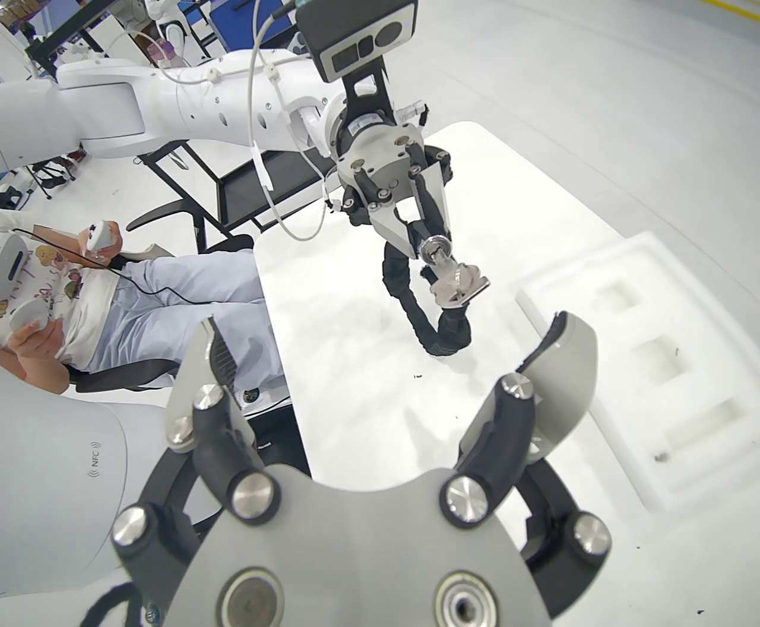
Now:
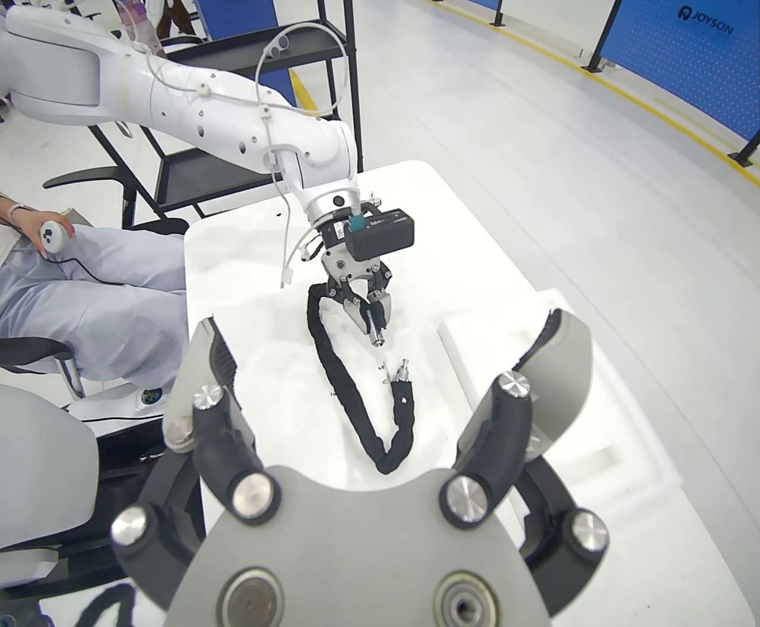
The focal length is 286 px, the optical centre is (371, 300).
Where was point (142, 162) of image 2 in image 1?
[200, 188]
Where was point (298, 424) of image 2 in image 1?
[387, 407]
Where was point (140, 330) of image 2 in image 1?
[233, 339]
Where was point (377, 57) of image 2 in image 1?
hidden
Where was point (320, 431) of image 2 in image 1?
[409, 413]
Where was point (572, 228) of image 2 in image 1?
[649, 156]
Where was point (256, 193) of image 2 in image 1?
[303, 195]
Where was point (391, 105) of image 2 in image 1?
[417, 69]
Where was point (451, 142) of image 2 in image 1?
[490, 91]
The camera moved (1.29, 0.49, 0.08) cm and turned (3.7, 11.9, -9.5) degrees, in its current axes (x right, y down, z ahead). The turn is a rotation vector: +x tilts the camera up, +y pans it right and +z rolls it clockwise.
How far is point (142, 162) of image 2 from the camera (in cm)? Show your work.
Same point in image 1: (200, 188)
Lens distortion: too large to triangulate
Depth by eye ≈ 189.4 cm
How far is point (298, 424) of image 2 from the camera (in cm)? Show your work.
Same point in image 1: (387, 407)
Lens distortion: small
Corrected for the turn = (387, 407) rotated by (-3.7, -11.9, 9.5) degrees = (307, 427)
Parallax in x = 307 − 298 = 9 px, too small to triangulate
Depth by eye ≈ 41.1 cm
